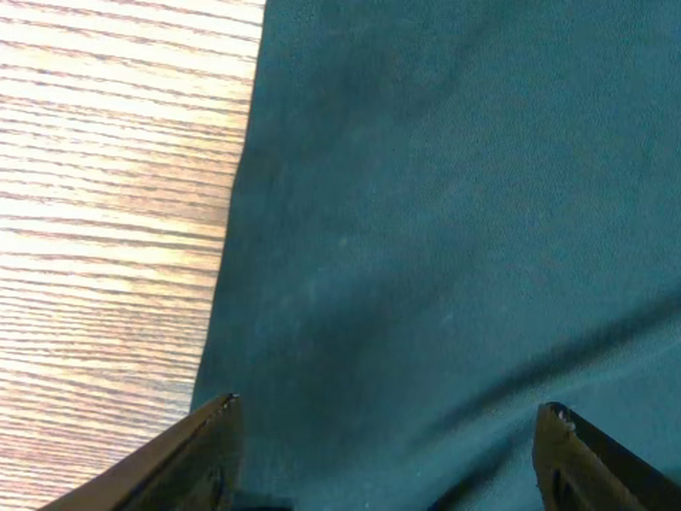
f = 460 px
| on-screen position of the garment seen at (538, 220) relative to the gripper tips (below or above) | Above |
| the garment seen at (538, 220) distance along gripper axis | 11.4 centimetres |
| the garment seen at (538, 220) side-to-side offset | Right: 6.3 centimetres |
